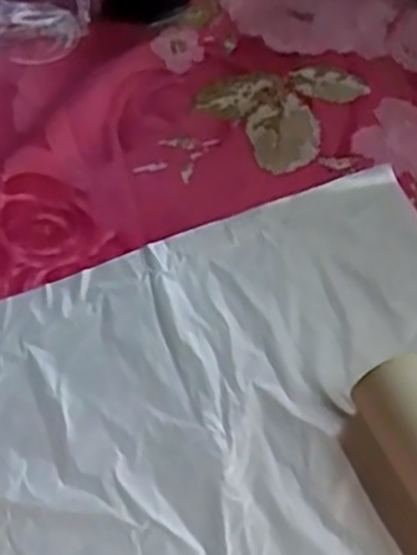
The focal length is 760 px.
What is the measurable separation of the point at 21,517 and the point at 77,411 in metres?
0.059

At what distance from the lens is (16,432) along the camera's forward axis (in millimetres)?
373

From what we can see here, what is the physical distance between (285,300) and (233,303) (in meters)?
0.029

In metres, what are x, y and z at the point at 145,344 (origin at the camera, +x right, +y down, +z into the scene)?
(-0.034, 0.036, 0.402)

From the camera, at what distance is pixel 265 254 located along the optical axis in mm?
441

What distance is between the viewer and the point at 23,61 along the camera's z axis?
0.552 meters

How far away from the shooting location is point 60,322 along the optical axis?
410 millimetres

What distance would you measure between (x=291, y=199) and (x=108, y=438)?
18.7 centimetres

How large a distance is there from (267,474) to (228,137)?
0.232 meters

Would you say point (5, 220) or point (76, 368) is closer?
point (76, 368)

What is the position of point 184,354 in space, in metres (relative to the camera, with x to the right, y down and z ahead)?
(-0.013, 0.040, 0.399)

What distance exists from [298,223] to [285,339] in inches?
3.20

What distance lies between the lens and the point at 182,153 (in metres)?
0.495

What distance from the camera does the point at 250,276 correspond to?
0.430 metres

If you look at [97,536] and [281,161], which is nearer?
[97,536]

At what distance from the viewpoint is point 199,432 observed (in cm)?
37.5

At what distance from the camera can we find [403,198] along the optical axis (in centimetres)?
46.0

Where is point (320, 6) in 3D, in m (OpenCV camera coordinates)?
(0.080, -0.195, 0.574)

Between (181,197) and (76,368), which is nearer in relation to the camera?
(76,368)

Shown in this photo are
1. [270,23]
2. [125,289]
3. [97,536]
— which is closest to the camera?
[97,536]

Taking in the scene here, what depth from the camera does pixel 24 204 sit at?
469 millimetres

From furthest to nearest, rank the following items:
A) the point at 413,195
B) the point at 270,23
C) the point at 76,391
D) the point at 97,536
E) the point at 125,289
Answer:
the point at 270,23 > the point at 413,195 > the point at 125,289 > the point at 76,391 > the point at 97,536

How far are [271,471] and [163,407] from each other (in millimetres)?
62
